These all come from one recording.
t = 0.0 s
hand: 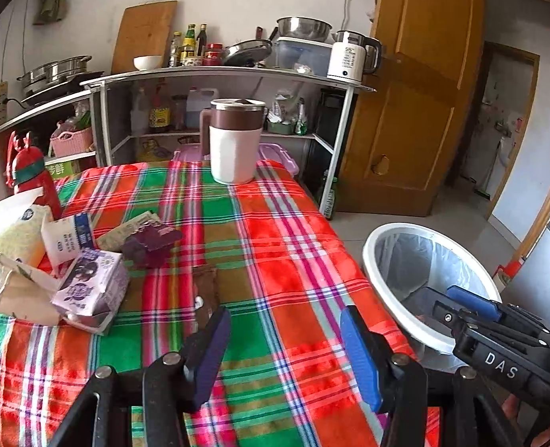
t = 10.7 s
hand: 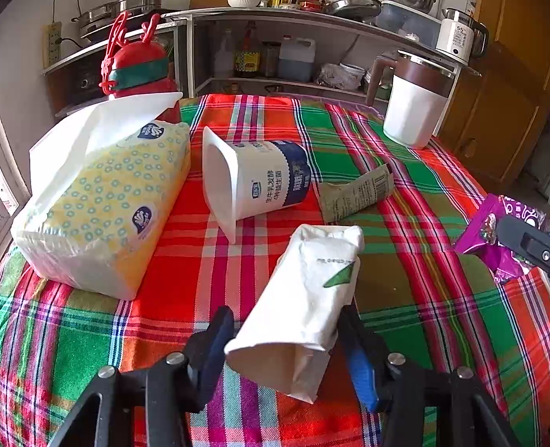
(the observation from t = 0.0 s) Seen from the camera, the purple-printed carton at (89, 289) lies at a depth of 16 cm.
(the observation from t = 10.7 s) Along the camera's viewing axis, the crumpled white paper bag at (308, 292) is 9 cm out.
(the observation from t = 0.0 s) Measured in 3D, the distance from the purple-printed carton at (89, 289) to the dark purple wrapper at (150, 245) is 7 cm.
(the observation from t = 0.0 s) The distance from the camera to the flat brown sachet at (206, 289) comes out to 21 cm.
